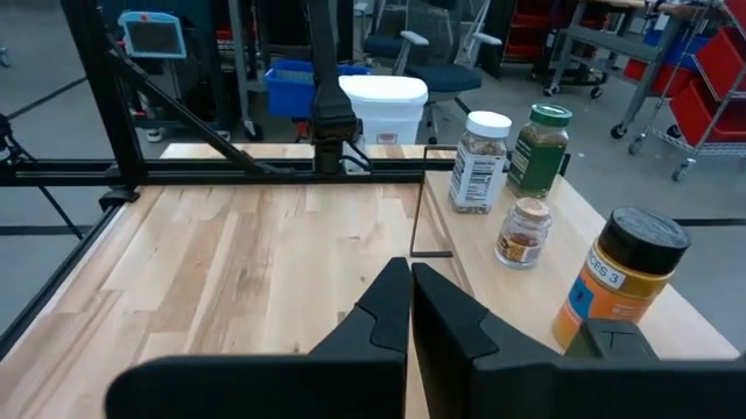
Question: How far off is the jar at pixel <525, 231> from whoever took this picture?
Answer: ~34.1 cm

Question: In order to align with the jar at pixel <525, 231>, should the arm translate left or right?
Answer: Right

